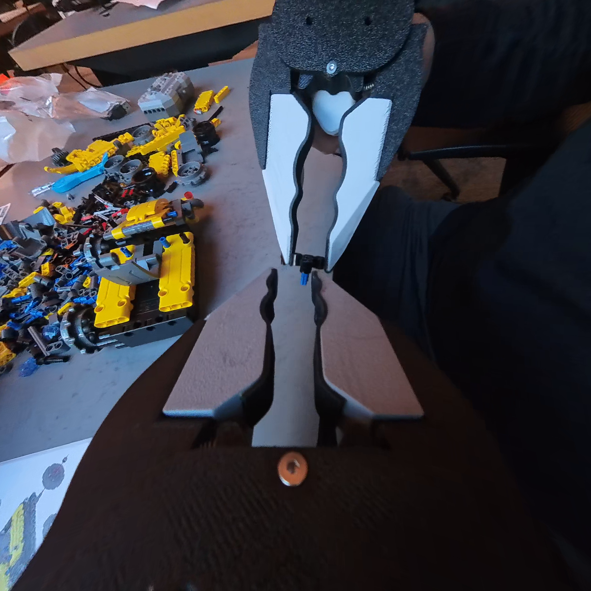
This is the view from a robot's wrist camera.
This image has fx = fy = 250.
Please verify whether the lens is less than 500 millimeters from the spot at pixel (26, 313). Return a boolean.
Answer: True
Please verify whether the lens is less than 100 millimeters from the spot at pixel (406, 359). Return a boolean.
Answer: True
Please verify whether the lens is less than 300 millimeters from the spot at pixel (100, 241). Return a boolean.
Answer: True
